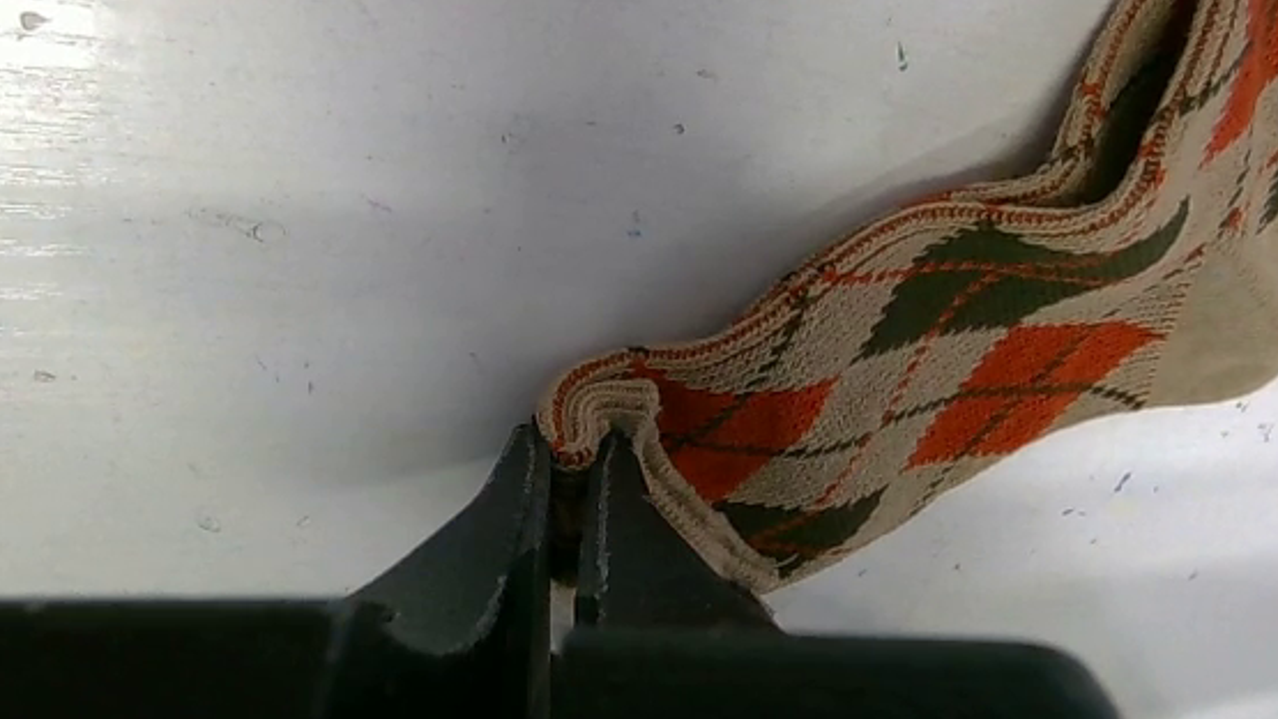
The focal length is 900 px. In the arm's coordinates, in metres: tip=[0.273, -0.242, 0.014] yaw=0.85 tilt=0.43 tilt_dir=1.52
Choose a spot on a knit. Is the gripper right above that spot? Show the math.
Knit: at (998, 314)
Where the gripper would land: (570, 422)
Offset right in the picture: about 0.079 m
Offset up in the picture: about 0.012 m
Picture right, in the arm's axes = (cos(yaw), sin(yaw)) = (cos(0.85), sin(0.85)) = (0.660, 0.751)
Picture up, in the arm's axes = (-sin(yaw), cos(yaw)) = (-0.751, 0.660)
Move = offset right * picture right + offset up * picture up = 0.079 * (0.660, 0.751) + 0.012 * (-0.751, 0.660) = (0.043, 0.067) m
Target = tip + move = (0.273, -0.242) + (0.043, 0.067) = (0.316, -0.175) m
Length of the move = sqrt(0.043^2 + 0.067^2) = 0.080 m
Lined up (within 0.02 m)? 0.080 >= 0.02, so no
